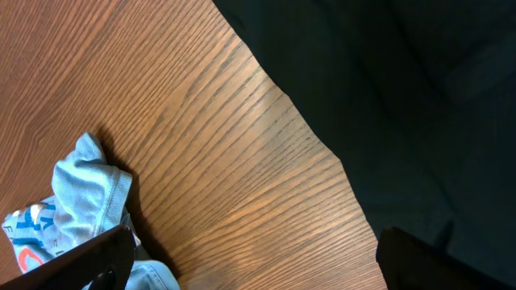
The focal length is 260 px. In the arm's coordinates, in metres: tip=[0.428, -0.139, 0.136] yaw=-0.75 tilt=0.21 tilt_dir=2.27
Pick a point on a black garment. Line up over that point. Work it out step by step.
Black garment: pixel (393, 69)
Spot straight below the gripper: (291, 120)
Error right in the picture ≈ 0.066 m
Error up in the picture ≈ 0.048 m
Picture right, in the arm's axes = (cos(yaw), sin(yaw)) = (cos(-0.75), sin(-0.75)) = (0.732, -0.682)
Picture up, in the arm's axes = (-sin(yaw), cos(yaw)) = (0.682, 0.732)
Move = error right × picture right + error up × picture up = 0.066 × (0.732, -0.682) + 0.048 × (0.682, 0.732) = (0.081, -0.010) m
Goal = tip + move = (0.428, -0.139) + (0.081, -0.010) = (0.509, -0.149) m
Length of the move = √(0.081² + (-0.010)²) = 0.082 m
Lined up before moving (within 0.02 m)? 0.082 ≥ 0.02, so no
